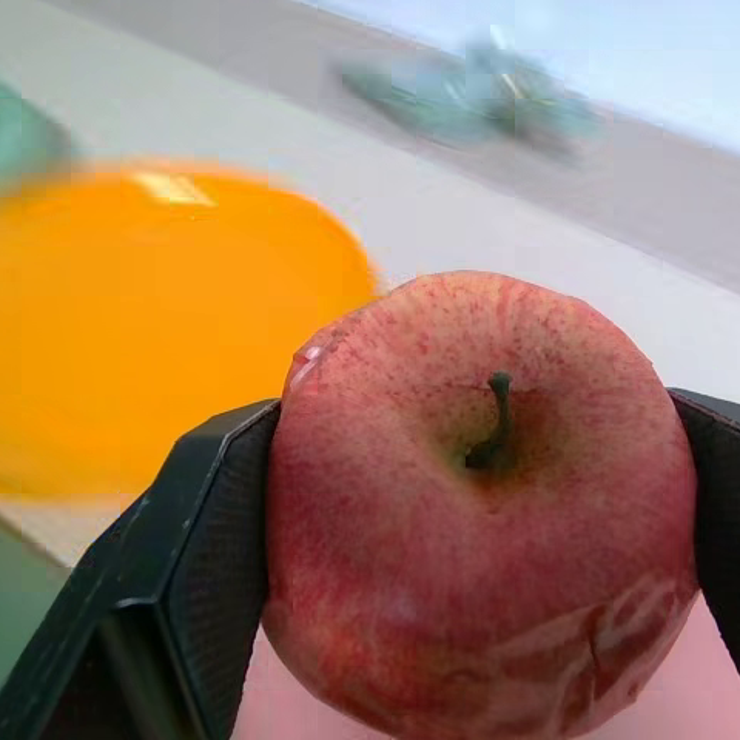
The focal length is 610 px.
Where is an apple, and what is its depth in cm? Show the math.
Location: (483, 489)
Opposite edges: (267, 505), (694, 505)
Size in pixels = 694 - 267 = 427 px
Actual size ≈ 5.6 cm
Depth = focal length * actual size / size in pixels = 610 * 5.6 / 427 = 8.0 cm
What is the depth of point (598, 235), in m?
0.38
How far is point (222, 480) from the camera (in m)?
0.07
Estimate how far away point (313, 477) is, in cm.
7.7
